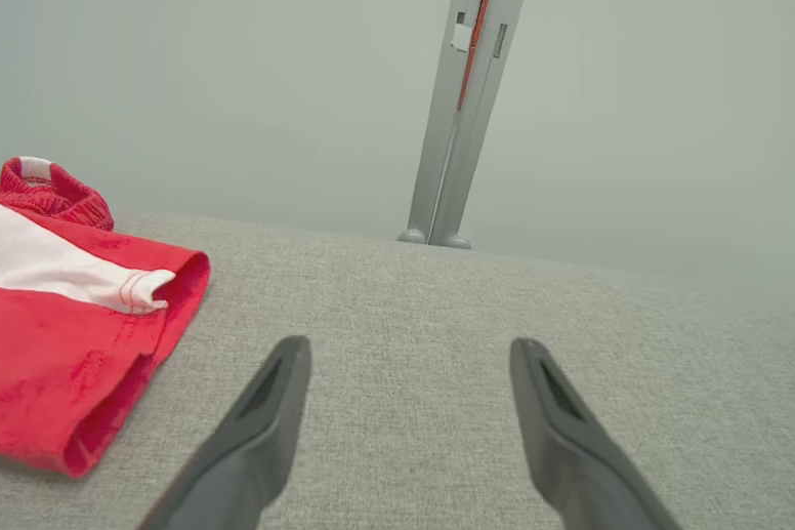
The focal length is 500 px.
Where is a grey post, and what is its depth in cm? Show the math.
Pixel: (470, 113)
Edges: (431, 100), (491, 113)
Size in pixels = √((491 - 431)² + (113 - 100)²) = 61 px
True size ≈ 7.5 cm
Distance from the camera = focal length · true size / size in pixels = 500 · 7.5 / 61 = 61.5 cm
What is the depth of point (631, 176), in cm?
66.1
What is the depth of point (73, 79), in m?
0.55
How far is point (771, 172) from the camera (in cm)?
66.8
